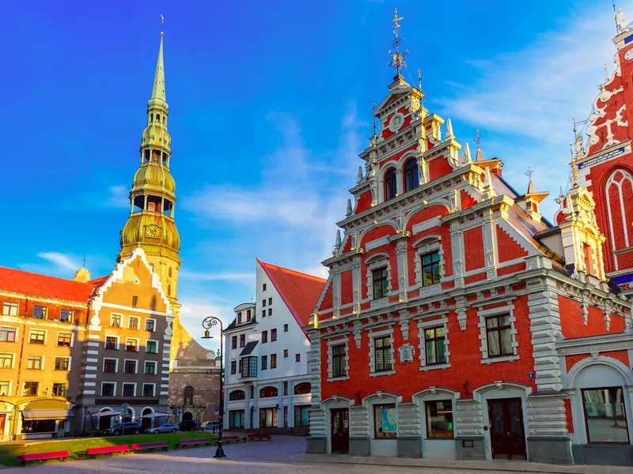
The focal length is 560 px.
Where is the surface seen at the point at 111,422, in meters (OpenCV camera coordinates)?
(-19.74, 17.84, 53.53)

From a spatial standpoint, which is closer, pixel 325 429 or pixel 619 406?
pixel 619 406

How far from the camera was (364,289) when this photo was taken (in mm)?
31844

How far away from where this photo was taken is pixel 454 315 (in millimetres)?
26266

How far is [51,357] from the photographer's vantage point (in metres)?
51.7

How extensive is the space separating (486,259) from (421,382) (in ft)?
22.3

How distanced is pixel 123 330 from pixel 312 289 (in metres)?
21.0

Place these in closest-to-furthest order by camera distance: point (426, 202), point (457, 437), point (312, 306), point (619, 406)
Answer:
point (619, 406)
point (457, 437)
point (426, 202)
point (312, 306)

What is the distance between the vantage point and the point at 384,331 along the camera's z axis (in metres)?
29.7

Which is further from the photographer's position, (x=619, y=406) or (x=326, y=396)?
(x=326, y=396)

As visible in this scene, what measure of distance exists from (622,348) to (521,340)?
3.84m

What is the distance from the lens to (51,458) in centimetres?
2931

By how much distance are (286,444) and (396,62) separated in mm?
27454

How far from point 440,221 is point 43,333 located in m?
40.5

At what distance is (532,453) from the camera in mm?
21797

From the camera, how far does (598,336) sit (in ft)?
69.4

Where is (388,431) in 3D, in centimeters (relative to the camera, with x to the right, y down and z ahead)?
(366, 997, 2847)

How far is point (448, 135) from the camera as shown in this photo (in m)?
29.3

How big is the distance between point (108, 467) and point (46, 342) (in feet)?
97.2

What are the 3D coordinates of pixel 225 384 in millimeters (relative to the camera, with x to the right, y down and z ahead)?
(-10346, 16706, 63031)

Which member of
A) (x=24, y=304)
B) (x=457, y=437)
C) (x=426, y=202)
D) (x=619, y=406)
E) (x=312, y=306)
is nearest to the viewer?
(x=619, y=406)

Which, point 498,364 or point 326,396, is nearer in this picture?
point 498,364

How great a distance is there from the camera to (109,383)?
54438mm
